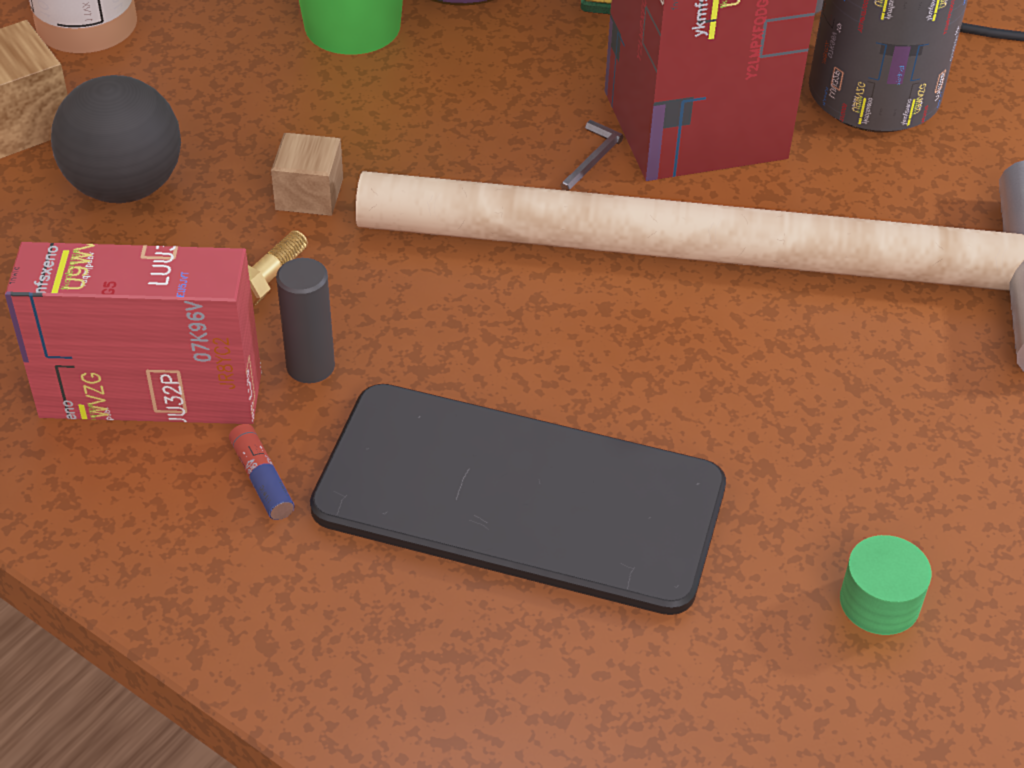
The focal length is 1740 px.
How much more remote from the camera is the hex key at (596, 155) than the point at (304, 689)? How much farther the hex key at (596, 155) is than the point at (304, 689) from the camera: 0.192 m.
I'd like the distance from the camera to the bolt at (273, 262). The estimated depth of the bolt at (273, 262) from the camera is 0.751 m.
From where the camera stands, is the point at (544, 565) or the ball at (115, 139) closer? Between the point at (544, 565) and the ball at (115, 139), the lens is nearest to the point at (544, 565).
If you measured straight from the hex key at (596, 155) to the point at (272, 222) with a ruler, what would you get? The distance of the hex key at (596, 155) from the point at (272, 222) is about 0.154 m.
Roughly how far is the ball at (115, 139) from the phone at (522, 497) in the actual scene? The phone at (522, 497) lies at a distance from the ball at (115, 139) of about 0.243 m.
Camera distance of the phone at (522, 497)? The phone at (522, 497) lies at roughly 0.672 m from the camera.
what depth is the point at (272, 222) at Along the camera's viewing axis, the point at (272, 222) is 0.785 m out.
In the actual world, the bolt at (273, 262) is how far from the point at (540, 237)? As the crow flies, the bolt at (273, 262) to the point at (540, 237) is 0.117 m.
